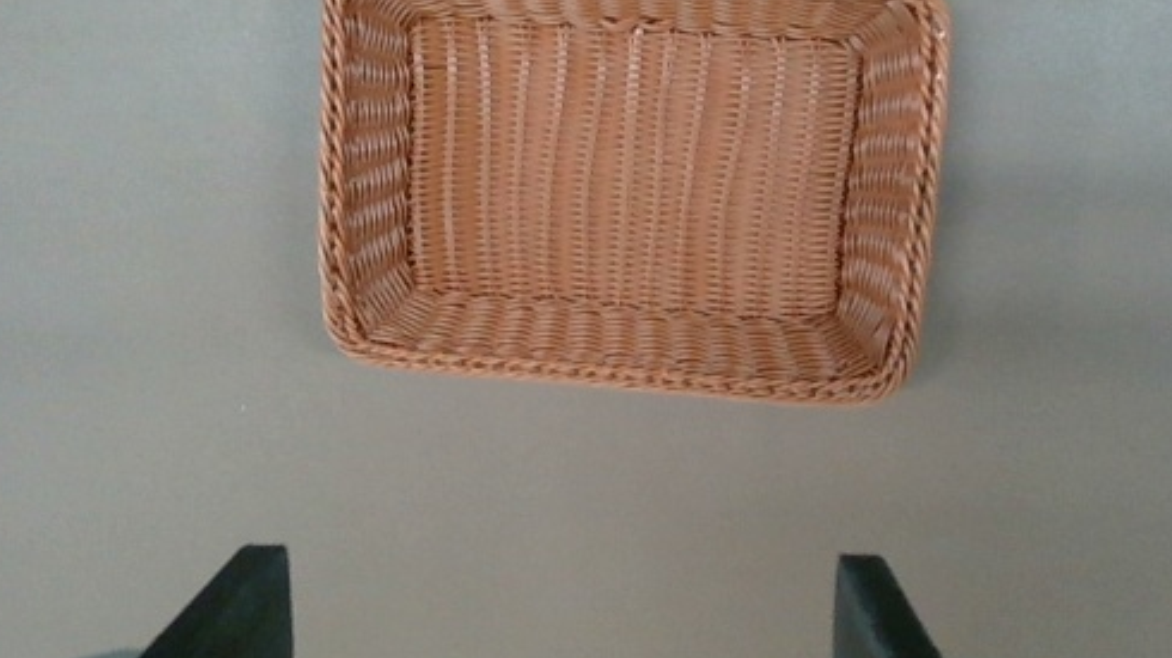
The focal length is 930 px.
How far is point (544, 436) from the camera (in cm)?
61.3
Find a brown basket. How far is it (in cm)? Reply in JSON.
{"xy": [618, 166], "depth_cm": 58.0}
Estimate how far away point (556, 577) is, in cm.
62.8
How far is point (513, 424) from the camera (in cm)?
61.3
